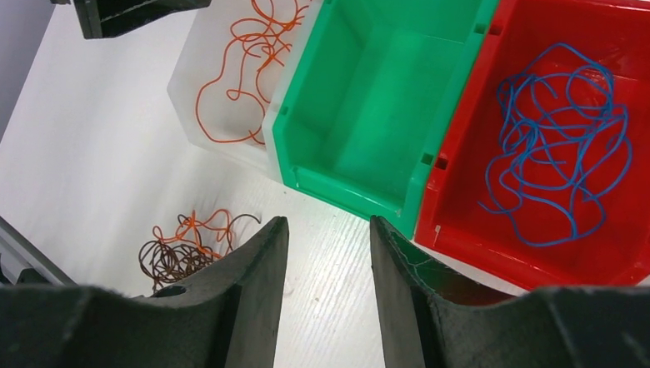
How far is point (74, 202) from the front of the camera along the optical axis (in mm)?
469

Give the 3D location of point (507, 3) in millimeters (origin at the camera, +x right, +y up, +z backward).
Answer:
(112, 110, -216)

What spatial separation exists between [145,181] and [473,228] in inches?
14.15

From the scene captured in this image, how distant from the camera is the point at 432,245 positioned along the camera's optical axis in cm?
25.6

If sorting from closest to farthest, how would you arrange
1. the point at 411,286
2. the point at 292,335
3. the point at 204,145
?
the point at 411,286
the point at 292,335
the point at 204,145

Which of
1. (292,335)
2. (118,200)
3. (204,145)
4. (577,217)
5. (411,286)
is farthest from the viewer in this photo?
(118,200)

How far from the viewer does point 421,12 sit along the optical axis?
27.7 centimetres

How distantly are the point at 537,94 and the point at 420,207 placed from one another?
132 millimetres

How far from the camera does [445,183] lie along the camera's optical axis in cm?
22.4

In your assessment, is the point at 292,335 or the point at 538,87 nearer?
the point at 538,87

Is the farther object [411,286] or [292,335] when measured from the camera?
[292,335]

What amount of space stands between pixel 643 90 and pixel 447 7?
0.14 metres

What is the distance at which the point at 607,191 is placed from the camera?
0.22m

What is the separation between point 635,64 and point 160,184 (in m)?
0.44

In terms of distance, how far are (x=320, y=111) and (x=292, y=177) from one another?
0.06 meters

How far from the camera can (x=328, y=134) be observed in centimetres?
32.9

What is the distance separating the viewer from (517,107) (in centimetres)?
27.2

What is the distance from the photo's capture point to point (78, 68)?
0.50m

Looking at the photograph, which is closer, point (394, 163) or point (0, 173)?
point (394, 163)

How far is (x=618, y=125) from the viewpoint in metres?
0.24

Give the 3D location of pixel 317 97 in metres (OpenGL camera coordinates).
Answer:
(-0.006, 0.070, -0.292)

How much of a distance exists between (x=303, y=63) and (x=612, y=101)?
0.724 ft

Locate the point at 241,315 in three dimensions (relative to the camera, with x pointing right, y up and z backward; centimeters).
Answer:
(-1.6, -2.6, -7.1)
